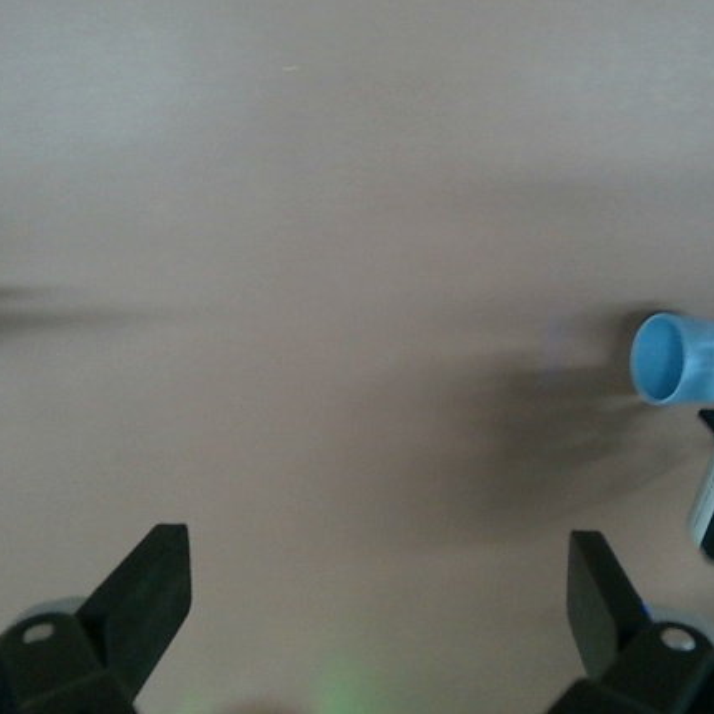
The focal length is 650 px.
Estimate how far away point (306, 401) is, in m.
0.568
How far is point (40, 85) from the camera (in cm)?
47.0
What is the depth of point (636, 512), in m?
0.651
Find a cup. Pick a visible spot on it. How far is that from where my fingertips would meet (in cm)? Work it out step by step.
Where the fingertips would meet: at (379, 565), depth: about 16.4 cm
Cup: at (693, 359), depth: about 52.3 cm
Forward = object depth - fingertip depth = 52.3 - 16.4 = 35.9 cm
Right of the fingertips: about 23.3 cm
Down from the fingertips: about -3.2 cm
Distance = sqrt(forward^2 + right^2 + down^2) = sqrt(35.9^2 + 23.3^2 + (-3.2)^2) = 42.9 cm
